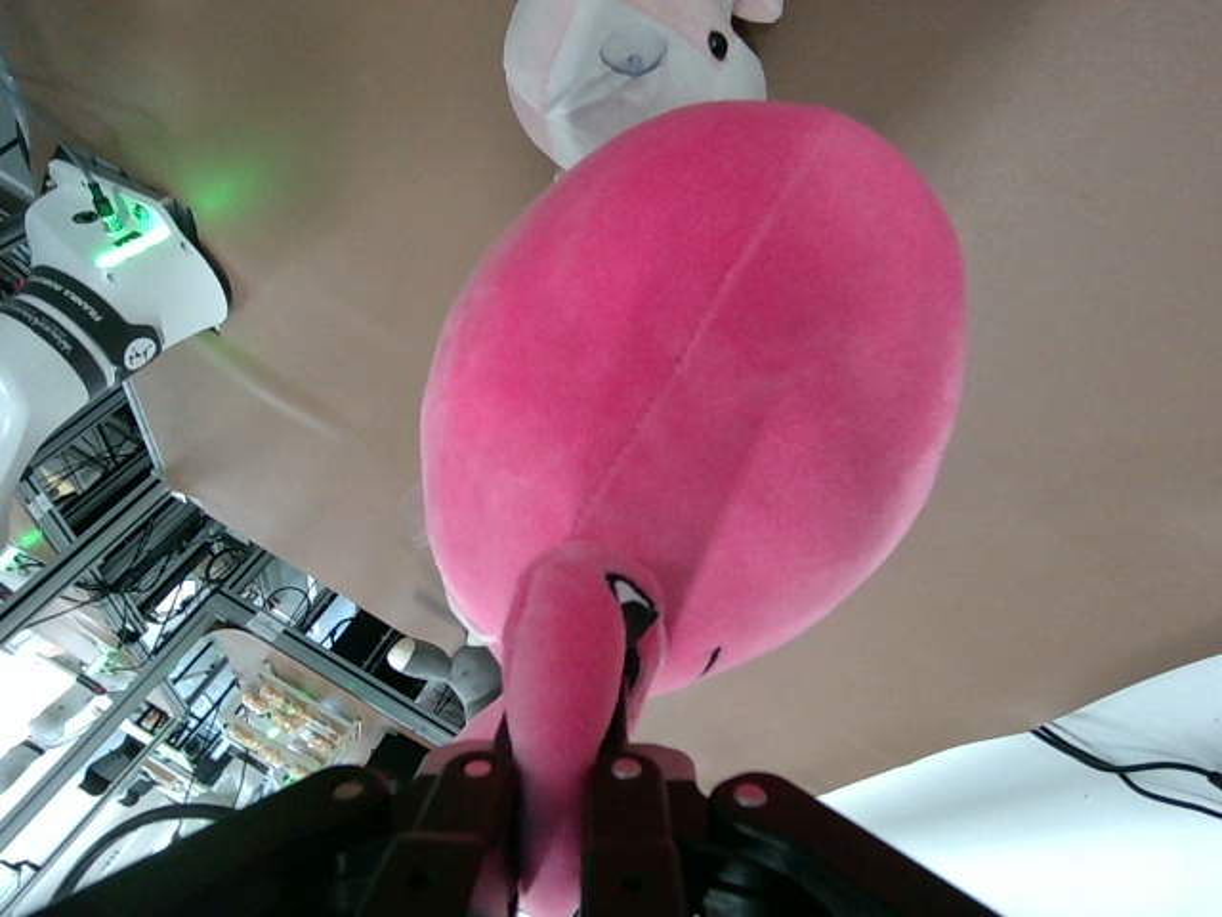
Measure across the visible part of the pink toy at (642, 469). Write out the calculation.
Physical span ≈ 11.4 cm
Endpoints: (457, 307), (814, 621)
Span in the image = √((814 − 457)² + (621 − 307)²) = 475 px
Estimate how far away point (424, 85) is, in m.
0.51
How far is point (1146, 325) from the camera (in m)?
0.41
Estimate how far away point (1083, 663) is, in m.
0.64
